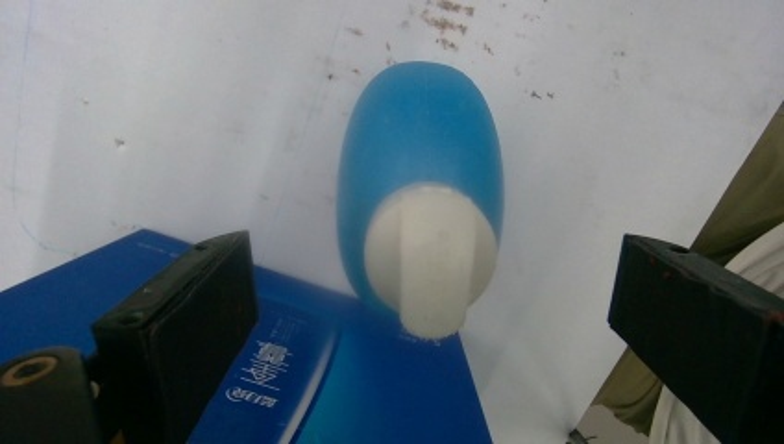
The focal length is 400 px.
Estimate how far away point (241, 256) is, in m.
0.09
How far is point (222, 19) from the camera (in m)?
0.26
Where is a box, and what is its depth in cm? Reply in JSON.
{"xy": [352, 389], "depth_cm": 21.0}
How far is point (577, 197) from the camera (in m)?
0.29
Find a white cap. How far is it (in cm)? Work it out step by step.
Pixel: (429, 265)
Edge pixels: (394, 307), (462, 195)
Span in pixels = √((462 - 394)² + (307 - 195)²) = 131 px
Actual span ≈ 3.1 cm
Depth = focal length × actual span / span in pixels = 400 × 3.1 / 131 = 9.5 cm
